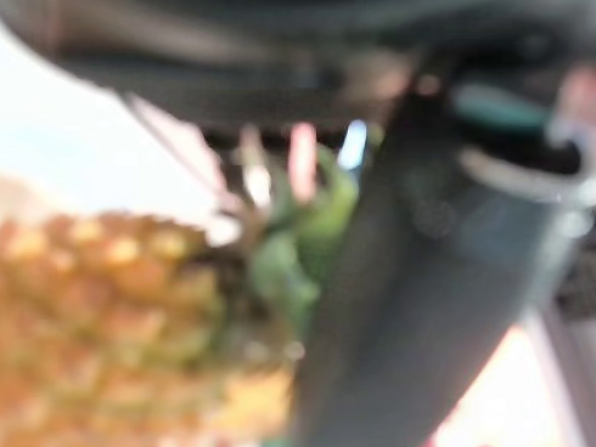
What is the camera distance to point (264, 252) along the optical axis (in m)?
0.098

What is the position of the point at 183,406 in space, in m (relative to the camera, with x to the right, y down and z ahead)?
(-0.030, 0.048, 0.095)

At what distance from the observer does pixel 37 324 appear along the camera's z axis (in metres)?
0.086

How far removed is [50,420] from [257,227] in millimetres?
69

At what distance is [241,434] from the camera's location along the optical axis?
119mm

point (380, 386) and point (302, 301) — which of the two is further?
point (302, 301)

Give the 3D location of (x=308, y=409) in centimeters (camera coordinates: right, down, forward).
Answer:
(0.2, 3.5, 6.8)

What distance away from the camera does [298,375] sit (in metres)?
0.069

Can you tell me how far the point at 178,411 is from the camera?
9.6 centimetres

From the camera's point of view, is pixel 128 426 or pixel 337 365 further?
pixel 128 426

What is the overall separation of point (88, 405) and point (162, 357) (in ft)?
0.069

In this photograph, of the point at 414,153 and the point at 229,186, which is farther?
the point at 229,186

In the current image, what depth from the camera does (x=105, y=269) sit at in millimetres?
89

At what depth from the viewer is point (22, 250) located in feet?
0.302

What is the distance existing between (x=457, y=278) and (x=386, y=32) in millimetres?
35

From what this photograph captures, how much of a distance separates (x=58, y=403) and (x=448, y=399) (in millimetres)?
87

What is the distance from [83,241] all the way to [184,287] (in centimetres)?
2.8

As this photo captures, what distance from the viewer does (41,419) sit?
3.48 inches

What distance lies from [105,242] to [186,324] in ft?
0.097

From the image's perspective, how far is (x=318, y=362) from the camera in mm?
65

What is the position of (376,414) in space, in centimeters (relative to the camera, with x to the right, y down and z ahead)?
(1.4, 3.4, 6.4)
